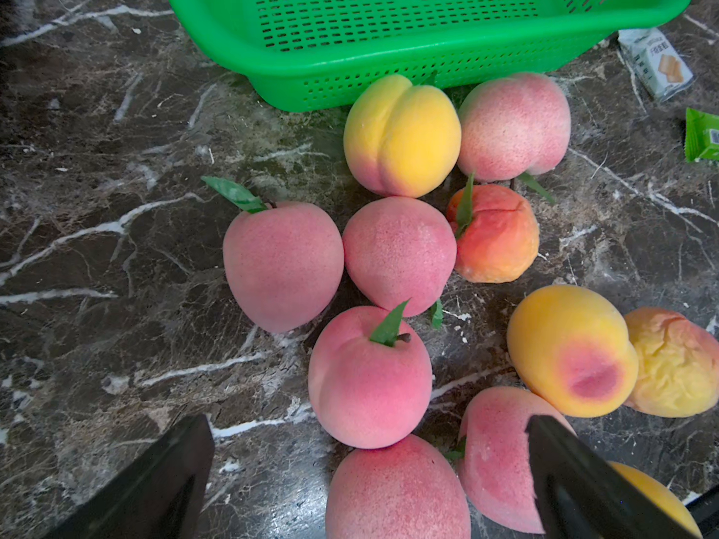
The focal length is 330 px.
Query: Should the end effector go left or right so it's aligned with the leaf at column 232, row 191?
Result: left
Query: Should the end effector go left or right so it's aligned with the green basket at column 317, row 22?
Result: left
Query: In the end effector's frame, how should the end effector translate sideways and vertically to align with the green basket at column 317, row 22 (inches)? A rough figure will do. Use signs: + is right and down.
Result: (-2, -5)
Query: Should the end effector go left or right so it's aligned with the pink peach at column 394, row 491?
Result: right
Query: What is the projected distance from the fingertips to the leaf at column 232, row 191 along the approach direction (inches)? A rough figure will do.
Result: 5
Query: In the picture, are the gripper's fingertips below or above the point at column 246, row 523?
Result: Above.
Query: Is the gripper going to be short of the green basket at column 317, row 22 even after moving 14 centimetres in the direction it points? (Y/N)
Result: Y.
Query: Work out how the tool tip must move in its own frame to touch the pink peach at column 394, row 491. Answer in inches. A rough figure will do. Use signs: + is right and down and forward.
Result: (1, 4, 2)
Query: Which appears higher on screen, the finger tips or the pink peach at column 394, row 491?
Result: The finger tips.
